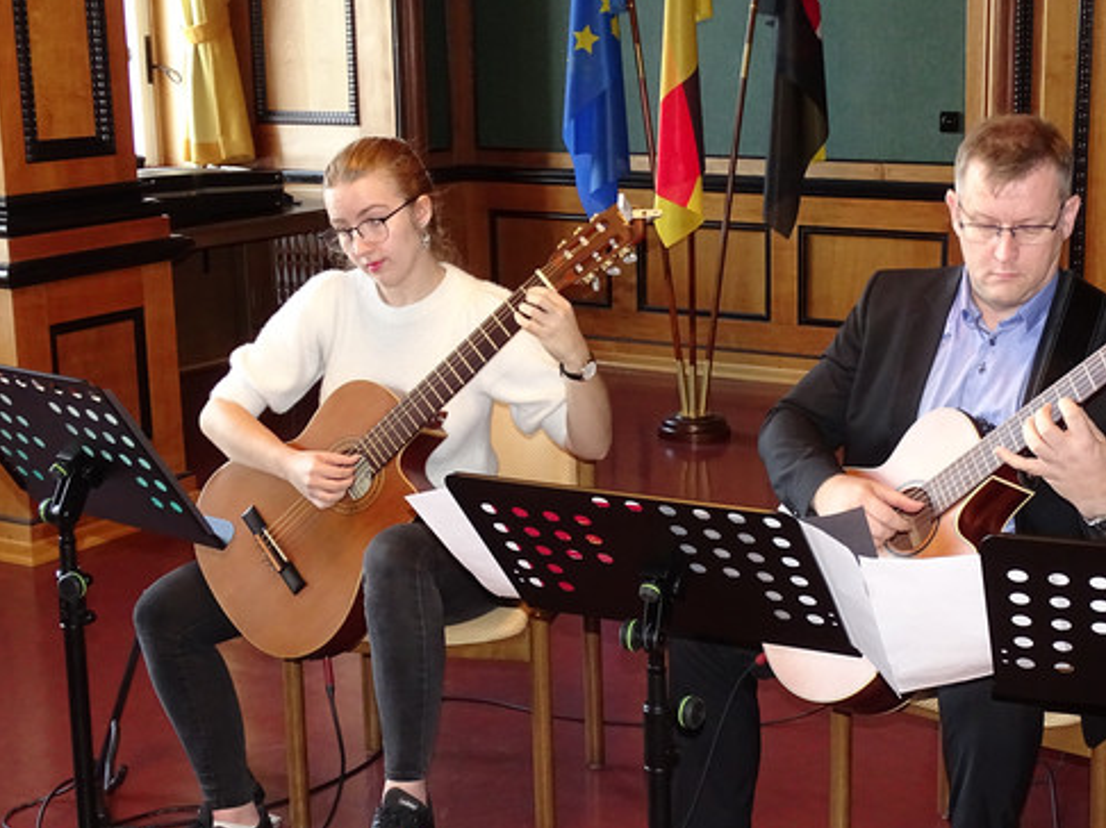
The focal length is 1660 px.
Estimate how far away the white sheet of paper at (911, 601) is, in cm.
196.8
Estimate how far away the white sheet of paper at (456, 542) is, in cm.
220.9
